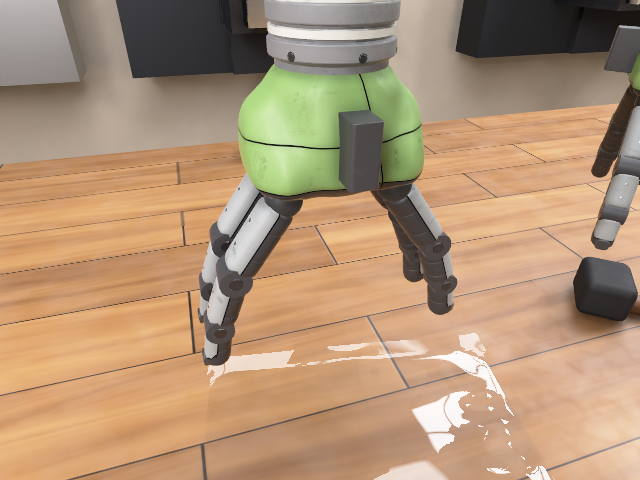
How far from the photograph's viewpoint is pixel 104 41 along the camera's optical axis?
1.343 meters

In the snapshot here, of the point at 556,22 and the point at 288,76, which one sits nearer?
the point at 288,76

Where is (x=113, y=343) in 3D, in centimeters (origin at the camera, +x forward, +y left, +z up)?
(39.6, 18.9, -9.5)

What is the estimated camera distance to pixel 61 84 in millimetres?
1369

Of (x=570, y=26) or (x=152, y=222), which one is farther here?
(x=570, y=26)

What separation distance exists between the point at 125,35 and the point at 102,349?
110.2 centimetres

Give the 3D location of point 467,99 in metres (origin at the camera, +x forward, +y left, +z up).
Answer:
(1.838, -0.627, 0.597)

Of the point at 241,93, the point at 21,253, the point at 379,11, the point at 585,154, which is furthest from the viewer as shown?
the point at 241,93

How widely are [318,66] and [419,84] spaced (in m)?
1.698

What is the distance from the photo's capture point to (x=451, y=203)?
62.7cm

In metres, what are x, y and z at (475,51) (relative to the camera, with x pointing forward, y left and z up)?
(1.552, -0.558, 0.677)

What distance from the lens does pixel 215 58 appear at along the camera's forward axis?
51.07 inches

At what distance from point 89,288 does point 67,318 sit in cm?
4.6

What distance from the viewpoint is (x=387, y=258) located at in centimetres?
51.1

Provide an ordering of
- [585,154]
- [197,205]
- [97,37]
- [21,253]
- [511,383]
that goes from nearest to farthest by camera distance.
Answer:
[511,383] < [21,253] < [197,205] < [585,154] < [97,37]

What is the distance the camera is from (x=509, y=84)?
6.104 feet

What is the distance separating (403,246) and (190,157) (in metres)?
0.567

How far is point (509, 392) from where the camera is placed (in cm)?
35.4

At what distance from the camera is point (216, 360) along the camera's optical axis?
24.8cm

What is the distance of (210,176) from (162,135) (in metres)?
0.966

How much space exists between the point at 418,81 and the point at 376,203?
128.3 centimetres

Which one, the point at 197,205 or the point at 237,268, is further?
the point at 197,205

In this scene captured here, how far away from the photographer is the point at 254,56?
1299mm
